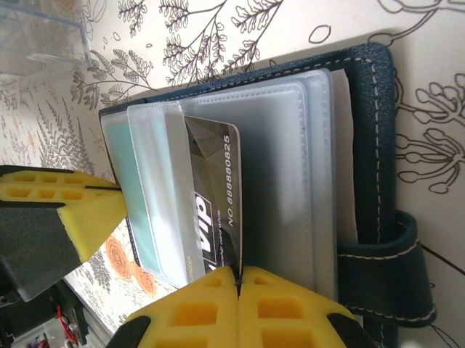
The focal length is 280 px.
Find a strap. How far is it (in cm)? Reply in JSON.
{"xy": [383, 277], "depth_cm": 7.0}
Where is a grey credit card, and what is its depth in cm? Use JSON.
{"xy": [213, 141], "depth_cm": 8.7}
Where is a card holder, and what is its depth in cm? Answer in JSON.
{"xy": [388, 250], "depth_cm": 6.8}
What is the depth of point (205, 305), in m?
0.071
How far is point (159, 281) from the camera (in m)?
0.182
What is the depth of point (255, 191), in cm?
9.0
